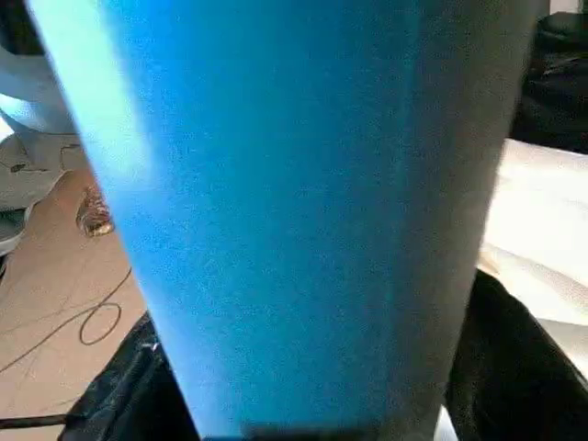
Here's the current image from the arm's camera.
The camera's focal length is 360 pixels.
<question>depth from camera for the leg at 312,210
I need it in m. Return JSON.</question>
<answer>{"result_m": 0.040}</answer>
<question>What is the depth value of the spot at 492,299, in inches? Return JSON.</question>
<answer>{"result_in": 2.8}</answer>
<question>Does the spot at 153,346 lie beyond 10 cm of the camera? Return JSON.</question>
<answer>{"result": false}</answer>
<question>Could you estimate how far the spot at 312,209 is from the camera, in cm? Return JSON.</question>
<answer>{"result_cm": 4.0}</answer>
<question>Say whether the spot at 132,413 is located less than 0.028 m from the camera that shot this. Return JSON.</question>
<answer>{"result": false}</answer>
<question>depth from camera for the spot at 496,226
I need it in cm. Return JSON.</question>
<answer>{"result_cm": 30.7}</answer>
